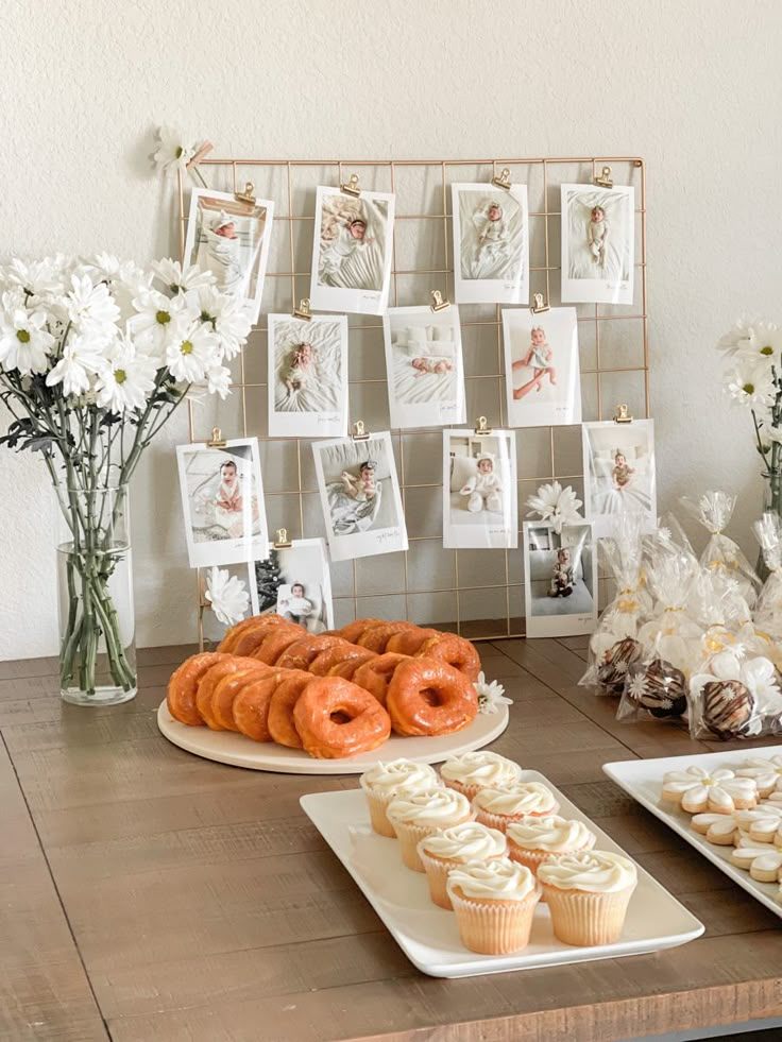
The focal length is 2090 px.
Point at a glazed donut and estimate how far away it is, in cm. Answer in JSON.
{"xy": [339, 719], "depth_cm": 210.5}
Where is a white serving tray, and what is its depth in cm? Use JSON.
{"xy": [440, 924], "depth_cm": 170.3}
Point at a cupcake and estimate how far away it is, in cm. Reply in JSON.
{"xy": [588, 895], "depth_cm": 165.9}
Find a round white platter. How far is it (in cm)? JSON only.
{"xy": [310, 766], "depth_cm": 204.3}
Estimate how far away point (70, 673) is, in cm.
228.1
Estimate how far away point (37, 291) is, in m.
2.15
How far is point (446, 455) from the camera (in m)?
2.51
